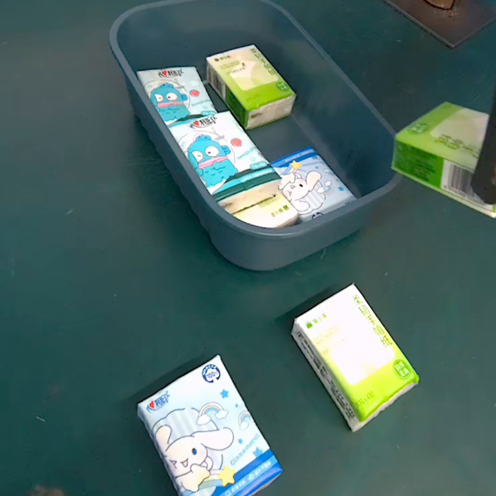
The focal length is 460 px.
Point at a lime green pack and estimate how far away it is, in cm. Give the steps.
Location: (250, 84)
Edges: (222, 52), (277, 120)
Size in pixels = sqrt((277 - 222)^2 + (120 - 52)^2) = 87 px
Actual size ≈ 7.7 cm
Distance from the camera = focal length * actual size / size in pixels = 460 * 7.7 / 87 = 40.7 cm
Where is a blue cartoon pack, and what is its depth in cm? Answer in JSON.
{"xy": [217, 150], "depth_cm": 33.2}
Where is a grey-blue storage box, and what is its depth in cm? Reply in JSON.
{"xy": [289, 251], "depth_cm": 31.4}
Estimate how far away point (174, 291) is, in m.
0.31
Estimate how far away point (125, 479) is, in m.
0.25
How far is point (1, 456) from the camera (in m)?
0.24
